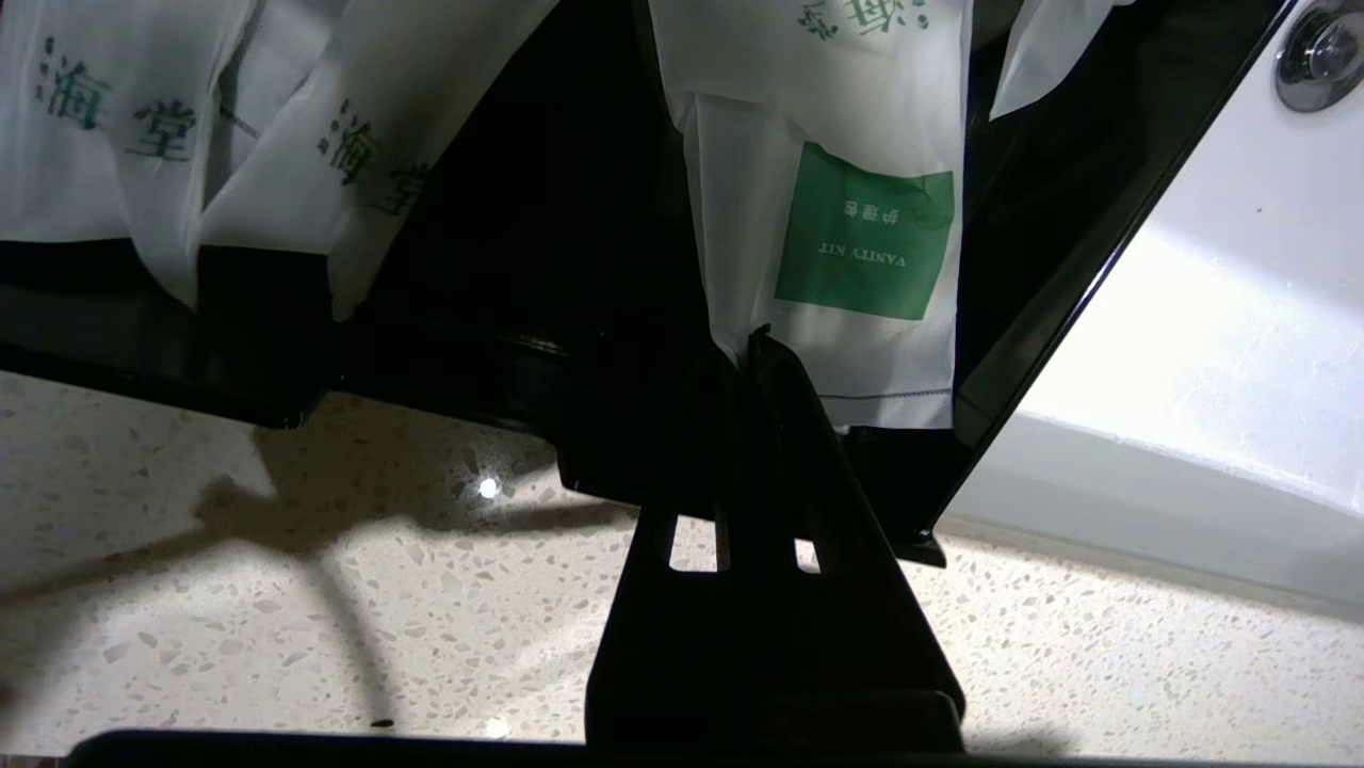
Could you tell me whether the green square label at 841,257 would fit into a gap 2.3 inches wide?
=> Yes.
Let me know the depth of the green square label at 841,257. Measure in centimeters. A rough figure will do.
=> 13
